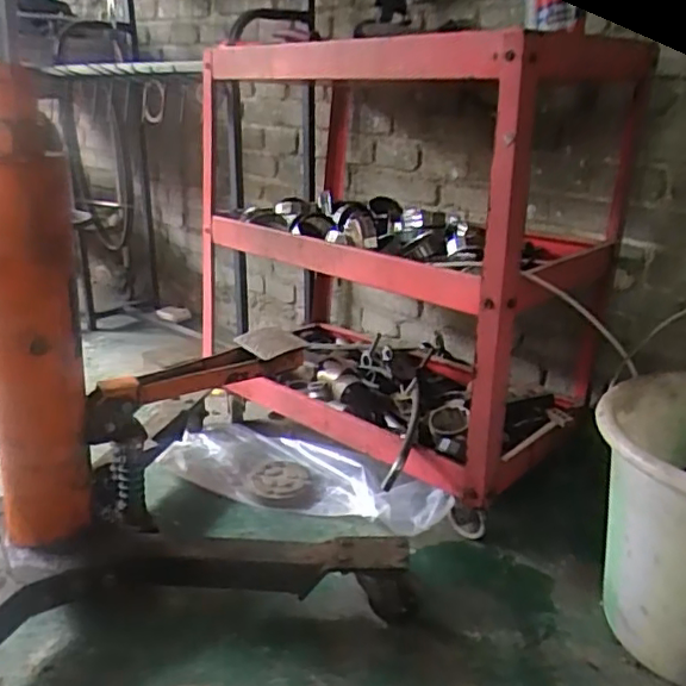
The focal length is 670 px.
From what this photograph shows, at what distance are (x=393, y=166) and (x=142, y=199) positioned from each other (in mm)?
1004

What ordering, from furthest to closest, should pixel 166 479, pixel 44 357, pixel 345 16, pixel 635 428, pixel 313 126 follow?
pixel 313 126, pixel 345 16, pixel 166 479, pixel 635 428, pixel 44 357

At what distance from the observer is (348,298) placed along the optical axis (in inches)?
62.64

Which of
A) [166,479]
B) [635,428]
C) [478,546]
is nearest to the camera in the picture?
[635,428]

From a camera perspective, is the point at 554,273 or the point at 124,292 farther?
the point at 124,292

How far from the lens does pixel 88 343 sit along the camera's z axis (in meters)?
1.864

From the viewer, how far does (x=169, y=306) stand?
1.993 m

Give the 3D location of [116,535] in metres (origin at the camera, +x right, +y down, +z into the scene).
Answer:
(-0.317, 0.269, 0.939)

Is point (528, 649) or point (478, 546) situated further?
point (478, 546)

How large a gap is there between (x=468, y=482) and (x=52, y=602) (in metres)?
0.588

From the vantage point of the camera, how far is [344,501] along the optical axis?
3.739 ft

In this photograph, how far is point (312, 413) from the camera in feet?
3.982

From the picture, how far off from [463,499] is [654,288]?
473mm

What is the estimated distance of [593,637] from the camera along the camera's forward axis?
2.865 feet

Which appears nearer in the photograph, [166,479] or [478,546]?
[478,546]

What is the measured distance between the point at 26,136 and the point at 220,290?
1.173 m

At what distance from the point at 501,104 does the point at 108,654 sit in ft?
2.745

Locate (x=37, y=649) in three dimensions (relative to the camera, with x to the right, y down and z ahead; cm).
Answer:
(-38.8, 38.9, 85.3)

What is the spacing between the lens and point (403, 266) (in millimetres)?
988

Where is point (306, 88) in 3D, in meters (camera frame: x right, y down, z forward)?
(-0.083, -0.580, 1.533)

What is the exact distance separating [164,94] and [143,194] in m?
0.717

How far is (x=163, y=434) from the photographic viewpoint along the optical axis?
1.258m

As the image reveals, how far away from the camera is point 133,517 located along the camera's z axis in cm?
98.4
